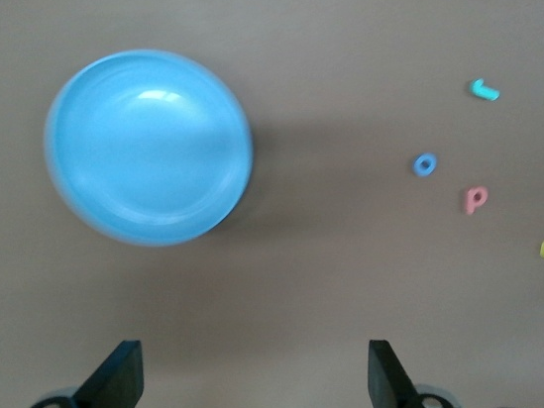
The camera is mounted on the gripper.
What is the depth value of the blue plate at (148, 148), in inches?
16.0 in

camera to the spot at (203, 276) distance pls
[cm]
46.5 cm

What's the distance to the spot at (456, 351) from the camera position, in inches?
21.1 in

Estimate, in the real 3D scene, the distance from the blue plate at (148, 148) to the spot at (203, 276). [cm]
16.5 cm

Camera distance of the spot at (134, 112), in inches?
15.5 in

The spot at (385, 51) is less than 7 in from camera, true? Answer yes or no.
no

